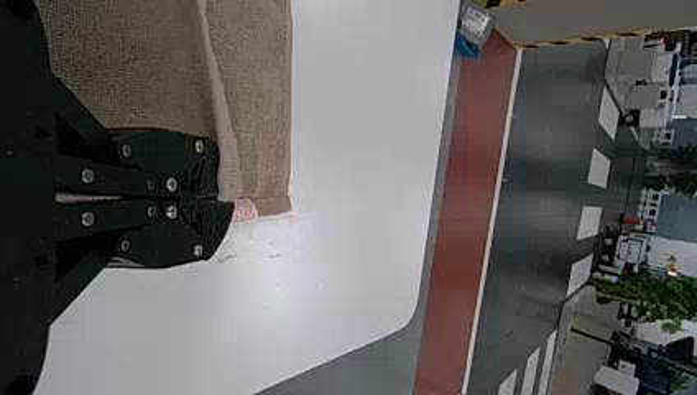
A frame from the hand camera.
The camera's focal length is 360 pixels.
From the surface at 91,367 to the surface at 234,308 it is 103 millimeters.
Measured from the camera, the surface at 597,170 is 5961 millimeters away.
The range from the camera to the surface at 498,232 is 3016 millimeters.
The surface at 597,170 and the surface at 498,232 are 4183 millimeters apart.
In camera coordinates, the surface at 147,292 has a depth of 254 millimeters.
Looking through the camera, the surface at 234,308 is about 309 millimeters away.
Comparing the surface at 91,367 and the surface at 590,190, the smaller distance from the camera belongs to the surface at 91,367.
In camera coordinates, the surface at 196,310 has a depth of 283 millimeters.
